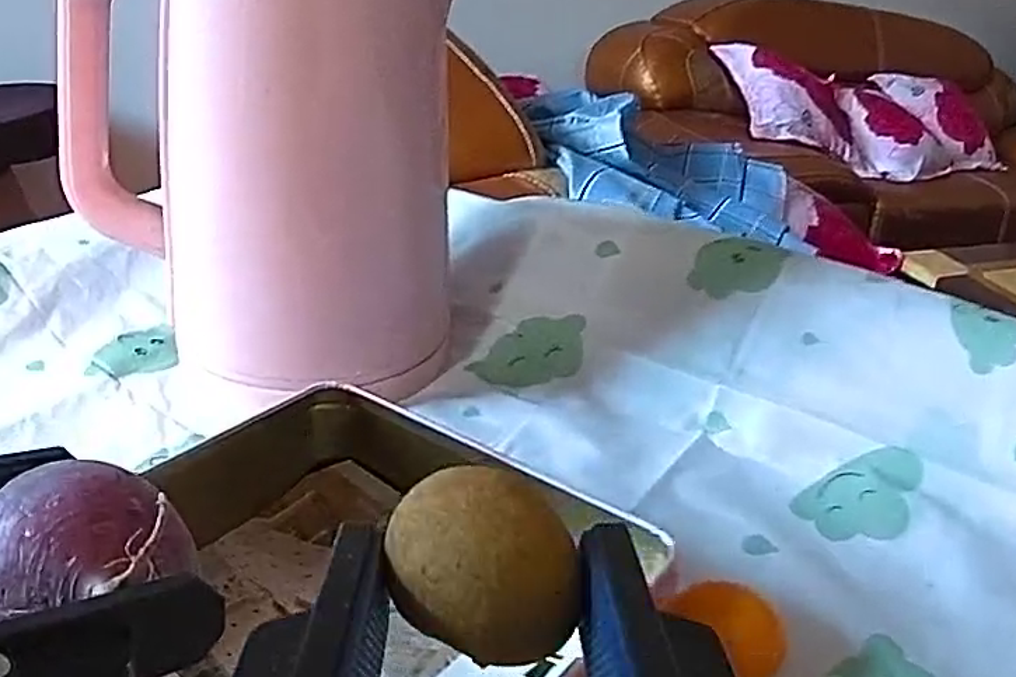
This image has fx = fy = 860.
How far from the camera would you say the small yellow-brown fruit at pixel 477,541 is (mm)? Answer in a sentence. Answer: In camera coordinates, the small yellow-brown fruit at pixel 477,541 has a depth of 108 millimetres.
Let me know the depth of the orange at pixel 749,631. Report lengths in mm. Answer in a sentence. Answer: The camera sees the orange at pixel 749,631 at a depth of 237 millimetres.
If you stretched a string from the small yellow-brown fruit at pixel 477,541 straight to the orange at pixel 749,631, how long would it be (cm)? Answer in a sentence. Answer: Between the small yellow-brown fruit at pixel 477,541 and the orange at pixel 749,631, the distance is 16.5 centimetres.
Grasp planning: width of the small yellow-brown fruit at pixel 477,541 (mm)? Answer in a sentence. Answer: The physical width of the small yellow-brown fruit at pixel 477,541 comes out to 24 millimetres.
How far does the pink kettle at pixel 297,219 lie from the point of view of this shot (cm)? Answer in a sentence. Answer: Looking through the camera, the pink kettle at pixel 297,219 is about 35.4 centimetres away.
